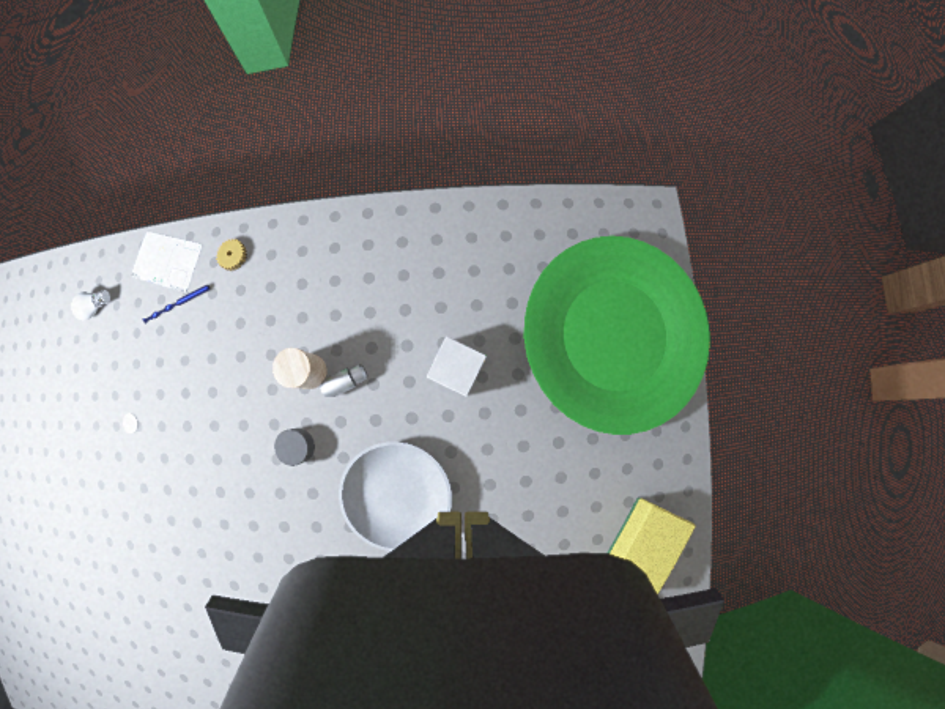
Q: how far should the hand go to the side and up or down to be in front of the plate near (616, 334)
Report lengths in mm. Count right and up as positive.
A: [151, 6]
Q: Operator question: is the cylinder near (293, 446) on the right of the gripper? Reply YES or NO.
A: NO
Q: Are my fingertips within 700mm of the bowl near (392, 493)? Reply YES or NO.
A: YES
Q: Compute the lateral displacement of the spot at (192, 538) from the center of the fingertips. Report lengths in mm. Positive means right.
A: -284
Q: How far left or right of the fingertips is the sponge near (652, 539) (mm)? Positive means right.
A: 176
Q: Across and up/down, how far is the gear near (232, 254) from where the TCP is pointing (mm)? Count right and up as positive.
A: [-233, 89]
Q: Estimate how far the cylinder near (298, 369) sits to the left or right of the gripper tips. Report lengths in mm. Use signs: + is right.
A: -137
